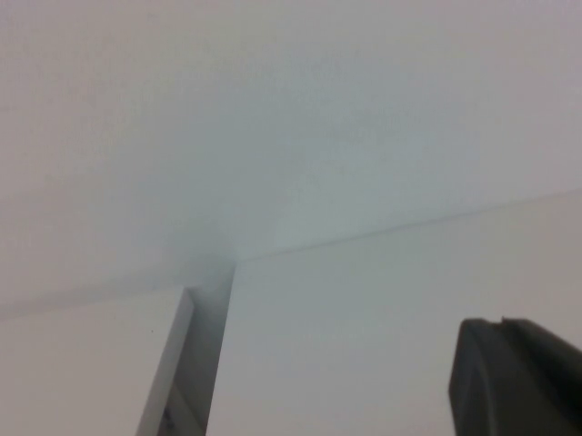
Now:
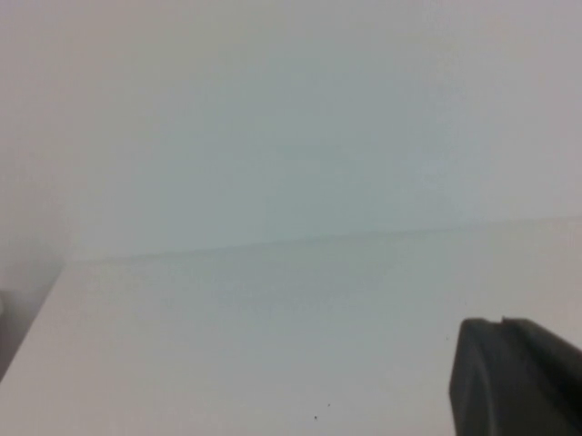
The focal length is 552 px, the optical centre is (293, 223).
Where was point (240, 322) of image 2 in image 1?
[392, 298]
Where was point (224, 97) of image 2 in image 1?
[342, 84]
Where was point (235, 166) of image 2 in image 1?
[361, 145]
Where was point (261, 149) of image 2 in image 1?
[385, 125]
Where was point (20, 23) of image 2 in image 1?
[151, 57]
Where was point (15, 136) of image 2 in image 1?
[165, 155]
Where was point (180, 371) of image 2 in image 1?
[349, 351]
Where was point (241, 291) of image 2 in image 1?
[386, 263]
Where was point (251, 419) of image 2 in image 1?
[423, 396]
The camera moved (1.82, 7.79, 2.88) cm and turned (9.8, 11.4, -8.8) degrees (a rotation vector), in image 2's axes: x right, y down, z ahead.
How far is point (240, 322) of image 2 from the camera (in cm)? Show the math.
Same point in image 1: (392, 298)
Lens distortion: small
Without the rotation = (392, 298) rotated by (-9.8, -11.4, 8.8) degrees = (263, 402)
Shift in y = 402 - 322 = 80 px
Pixels from centre = 402 - 223 = 179 px
Depth = (focal length * move down - pixels from centre * move ahead) / shift = (552 * 7.79 - 179 * 2.88) / 80 = (4300.08 - 515.52) / 80 = 3784.56 / 80 = 47.3 cm
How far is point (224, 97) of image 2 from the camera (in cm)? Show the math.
Same point in image 1: (342, 84)
Lens distortion: small
Without the rotation = (342, 84) rotated by (-9.8, -11.4, 8.8) degrees = (245, 182)
Shift in y = 182 - 97 = 85 px
Pixels from centre = 182 - 223 = -41 px
Depth = (focal length * move down - pixels from centre * move ahead) / shift = (552 * 7.79 - (-41) * 2.88) / 85 = (4300.08 - (-118.08)) / 85 = 4418.16 / 85 = 52.0 cm
